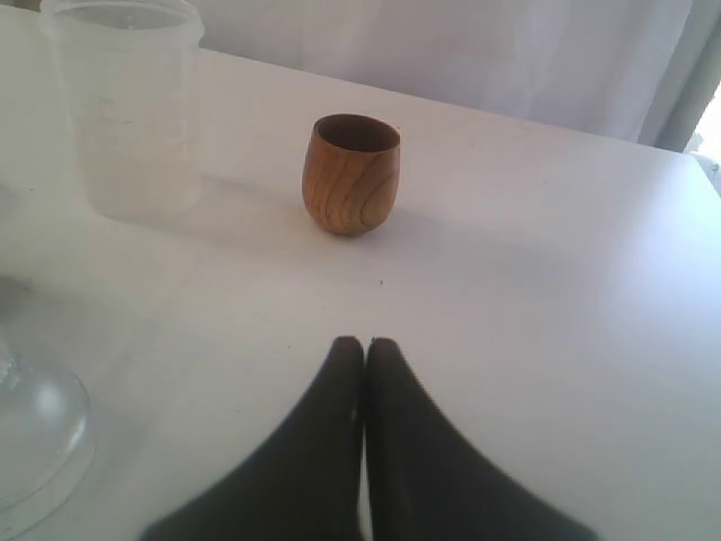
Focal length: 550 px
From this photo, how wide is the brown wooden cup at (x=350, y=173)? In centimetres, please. The brown wooden cup at (x=350, y=173): about 7.2 centimetres.
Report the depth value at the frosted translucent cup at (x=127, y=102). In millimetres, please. Close to 367 millimetres.
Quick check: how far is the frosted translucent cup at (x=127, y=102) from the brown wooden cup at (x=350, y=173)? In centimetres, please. Around 15.4 centimetres.
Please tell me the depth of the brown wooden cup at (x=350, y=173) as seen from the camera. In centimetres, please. I'd say 39.6 centimetres.
